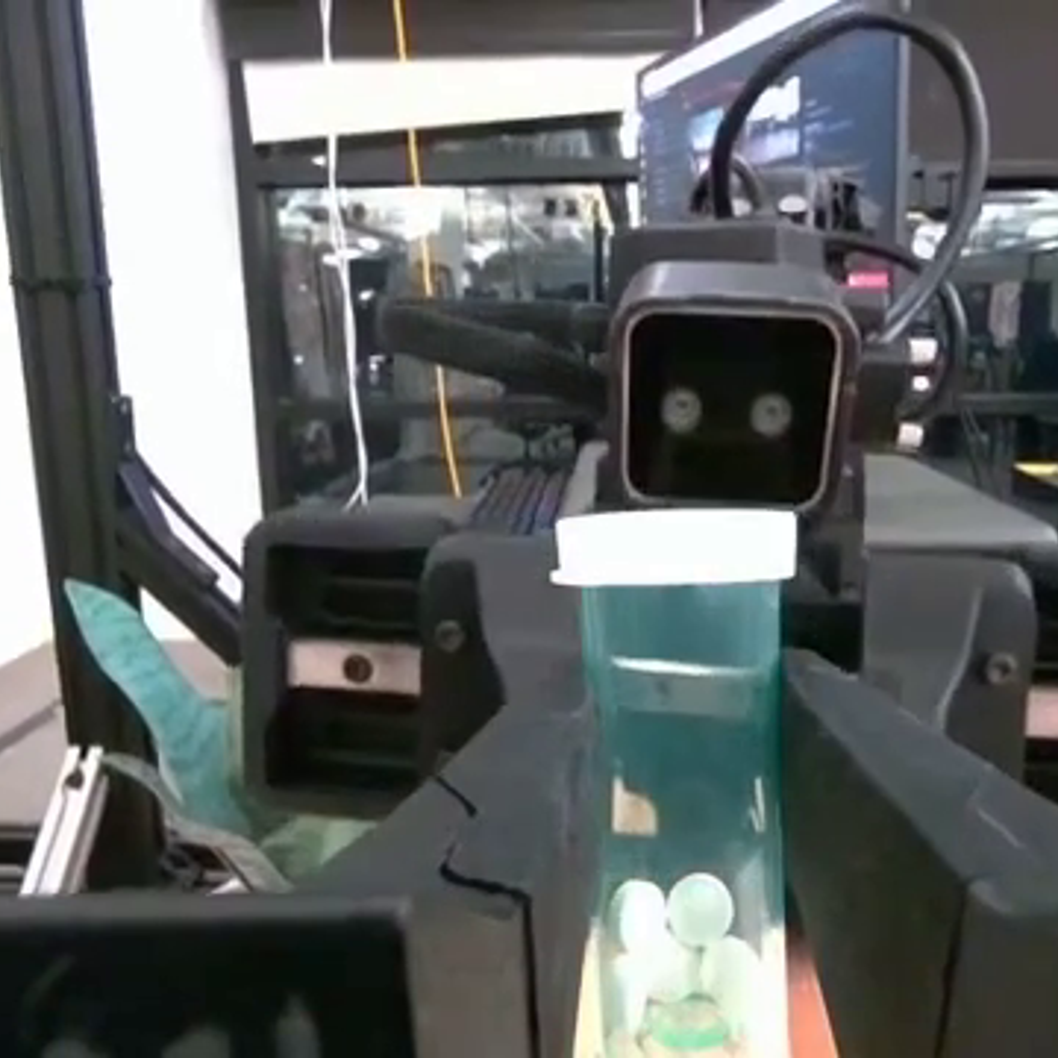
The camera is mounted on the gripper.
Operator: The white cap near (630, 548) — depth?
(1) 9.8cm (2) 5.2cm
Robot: 1
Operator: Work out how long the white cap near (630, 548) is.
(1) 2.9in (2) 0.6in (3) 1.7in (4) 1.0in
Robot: 4
